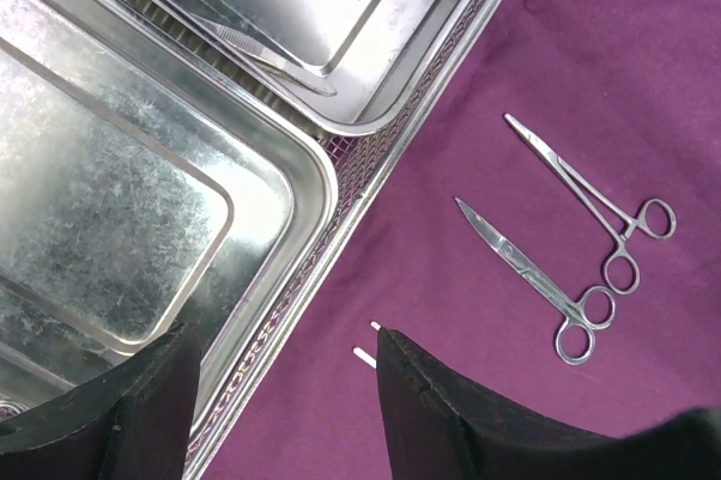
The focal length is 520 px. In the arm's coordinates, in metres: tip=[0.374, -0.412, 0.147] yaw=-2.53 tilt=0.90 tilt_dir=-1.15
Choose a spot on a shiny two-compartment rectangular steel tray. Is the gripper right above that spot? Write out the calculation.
Shiny two-compartment rectangular steel tray: pixel (56, 195)
Going straight down, the gripper lands at: (246, 316)
Gap right in the picture ~ -0.085 m
Gap up in the picture ~ 0.056 m
Picture right, in the arm's axes = (cos(yaw), sin(yaw)) = (cos(-2.53), sin(-2.53)) = (-0.819, -0.574)
Picture up, in the arm's axes = (-sin(yaw), cos(yaw)) = (0.574, -0.819)
Move = gap right * picture right + gap up * picture up = -0.085 * (-0.819, -0.574) + 0.056 * (0.574, -0.819) = (0.102, 0.003) m
Goal = tip + move = (0.374, -0.412) + (0.102, 0.003) = (0.476, -0.409) m
Distance to move = sqrt(0.102**2 + 0.003**2) = 0.102 m
Lined up (within 0.02 m)? 0.102 >= 0.02, so no
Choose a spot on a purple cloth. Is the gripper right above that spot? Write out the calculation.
Purple cloth: pixel (644, 72)
Going straight down, the gripper lands at: (246, 316)
Gap right in the picture ~ 0.260 m
Gap up in the picture ~ 0.148 m
Picture right, in the arm's axes = (cos(yaw), sin(yaw)) = (cos(-2.53), sin(-2.53)) = (-0.819, -0.574)
Picture up, in the arm's axes = (-sin(yaw), cos(yaw)) = (0.574, -0.819)
Move = gap right * picture right + gap up * picture up = 0.260 * (-0.819, -0.574) + 0.148 * (0.574, -0.819) = (-0.128, -0.270) m
Goal = tip + move = (0.374, -0.412) + (-0.128, -0.270) = (0.246, -0.682) m
Distance to move = sqrt((-0.128)**2 + (-0.270)**2) = 0.299 m
Lined up (within 0.02 m)? 0.299 >= 0.02, so no
